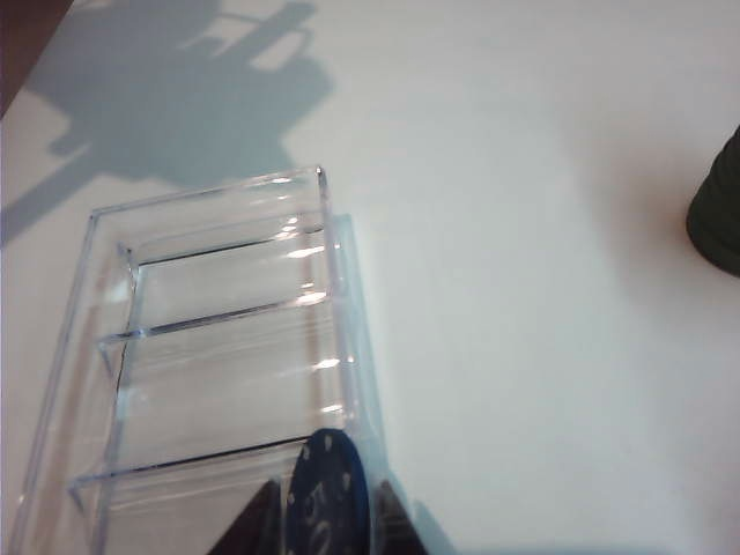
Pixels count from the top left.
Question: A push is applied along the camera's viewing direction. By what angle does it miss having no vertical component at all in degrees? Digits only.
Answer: 54

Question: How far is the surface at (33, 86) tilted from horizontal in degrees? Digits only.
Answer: 0

